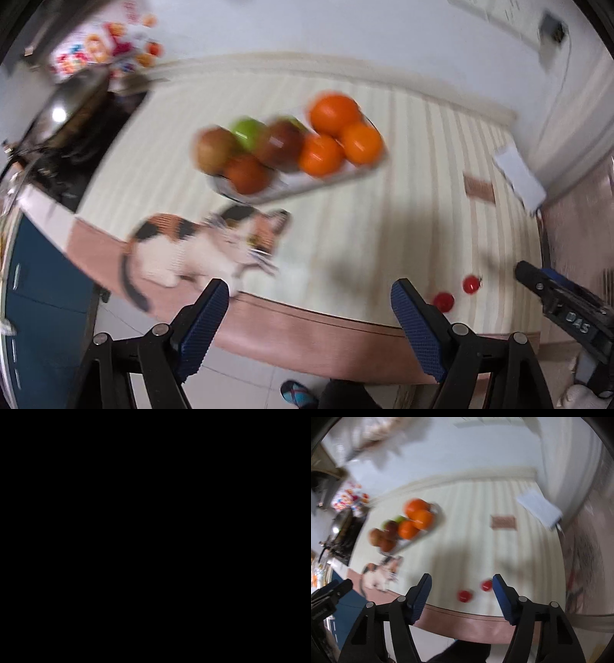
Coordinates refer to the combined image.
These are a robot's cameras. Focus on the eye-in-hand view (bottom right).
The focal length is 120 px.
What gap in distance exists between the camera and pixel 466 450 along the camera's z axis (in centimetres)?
33.7

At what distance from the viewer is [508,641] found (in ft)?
0.615

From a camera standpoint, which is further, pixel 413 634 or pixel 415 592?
pixel 413 634

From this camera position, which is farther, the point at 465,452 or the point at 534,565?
the point at 465,452

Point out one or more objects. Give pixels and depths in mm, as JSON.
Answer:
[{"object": "small brown card", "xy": [503, 522], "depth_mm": 324}, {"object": "plate", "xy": [437, 523], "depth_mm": 385}, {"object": "white paper", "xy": [539, 510], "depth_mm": 297}]

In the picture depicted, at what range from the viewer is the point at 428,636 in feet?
2.896

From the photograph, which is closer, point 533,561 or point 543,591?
point 543,591

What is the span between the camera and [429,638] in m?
0.871

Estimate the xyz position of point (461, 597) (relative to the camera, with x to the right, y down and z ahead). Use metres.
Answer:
(-0.001, 0.117, 0.249)

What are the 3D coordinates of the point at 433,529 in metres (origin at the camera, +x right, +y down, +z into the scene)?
(-0.093, -0.052, 0.376)

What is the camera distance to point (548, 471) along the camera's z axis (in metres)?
0.294

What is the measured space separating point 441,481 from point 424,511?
25.2 cm

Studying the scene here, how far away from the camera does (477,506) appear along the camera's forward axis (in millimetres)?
372

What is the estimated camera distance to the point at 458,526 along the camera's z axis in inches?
14.08

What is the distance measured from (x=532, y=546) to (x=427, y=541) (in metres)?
0.312

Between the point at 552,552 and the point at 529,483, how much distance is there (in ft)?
0.967

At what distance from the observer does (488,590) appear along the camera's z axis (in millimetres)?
251

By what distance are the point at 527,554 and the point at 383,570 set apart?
48.1cm
